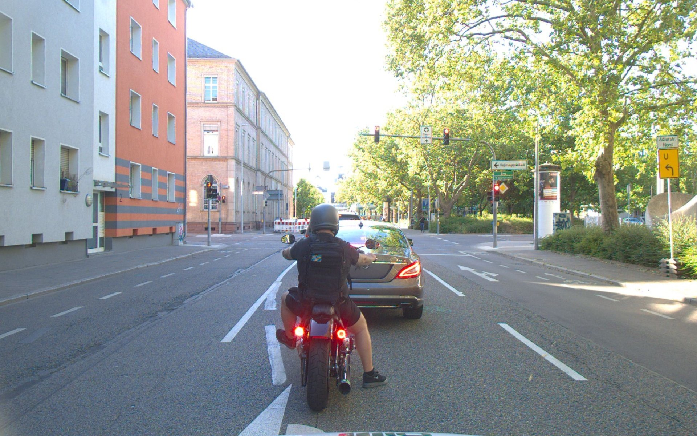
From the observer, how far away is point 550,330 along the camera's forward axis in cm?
810

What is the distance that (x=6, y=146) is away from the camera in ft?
48.9

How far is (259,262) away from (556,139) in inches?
1575

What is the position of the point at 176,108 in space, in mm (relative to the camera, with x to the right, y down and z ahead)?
(-8946, -5096, 29565)

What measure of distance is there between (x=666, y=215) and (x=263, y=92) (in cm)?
4788

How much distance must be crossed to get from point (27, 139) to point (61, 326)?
9124 millimetres

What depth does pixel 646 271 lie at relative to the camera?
16355mm

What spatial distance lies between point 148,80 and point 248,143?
3131 cm

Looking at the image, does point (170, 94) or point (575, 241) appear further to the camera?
point (170, 94)

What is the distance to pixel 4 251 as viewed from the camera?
583 inches

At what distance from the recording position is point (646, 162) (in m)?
21.4

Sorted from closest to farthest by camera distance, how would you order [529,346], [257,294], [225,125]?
[529,346]
[257,294]
[225,125]

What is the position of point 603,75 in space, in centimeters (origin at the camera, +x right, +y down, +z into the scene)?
(762, -405, 1790)

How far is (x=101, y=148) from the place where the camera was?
69.6 feet

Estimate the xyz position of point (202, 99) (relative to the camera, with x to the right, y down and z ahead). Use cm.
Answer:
(-1249, -898, 4815)

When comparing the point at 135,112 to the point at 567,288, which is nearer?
the point at 567,288

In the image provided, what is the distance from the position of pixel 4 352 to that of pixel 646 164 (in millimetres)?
21091

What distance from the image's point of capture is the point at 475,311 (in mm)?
9496

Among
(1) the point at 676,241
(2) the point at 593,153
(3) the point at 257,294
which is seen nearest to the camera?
(3) the point at 257,294

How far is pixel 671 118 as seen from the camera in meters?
23.3

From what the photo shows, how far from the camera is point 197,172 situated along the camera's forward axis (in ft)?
158

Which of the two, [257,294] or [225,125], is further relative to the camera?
[225,125]

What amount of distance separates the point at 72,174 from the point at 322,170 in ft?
111
